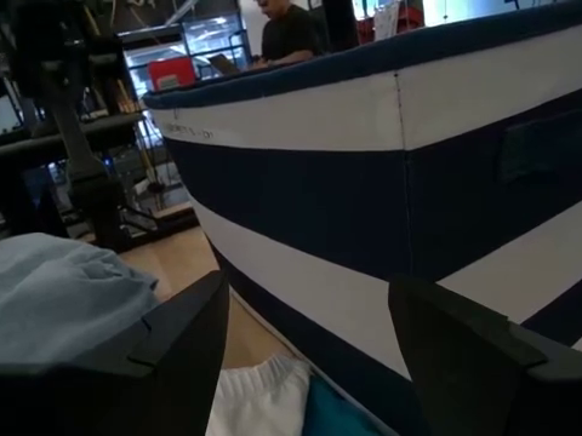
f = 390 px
Distance and direction, both horizontal and vertical, from the gripper's aim to the white garment @ (258, 407)? Report lengths in centimeters.
1.9 cm to the left; 16.6 cm down

